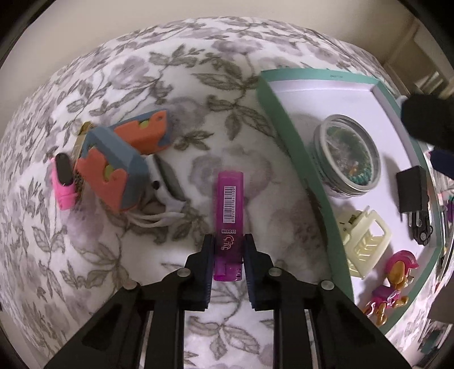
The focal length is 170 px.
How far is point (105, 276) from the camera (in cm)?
11.5
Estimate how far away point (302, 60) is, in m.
0.18
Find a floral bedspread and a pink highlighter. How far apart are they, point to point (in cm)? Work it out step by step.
Floral bedspread: at (191, 85), depth ≈ 15.7 cm
Pink highlighter: at (229, 195), depth ≈ 12.2 cm
Difference across the image ≈ 12.4 cm
Depth difference = 15.7 - 12.2 = 3.5 cm
Total distance = sqrt(difference across the image^2 + depth difference^2) = sqrt(12.4^2 + 3.5^2) = 12.9 cm
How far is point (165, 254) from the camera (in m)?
0.12
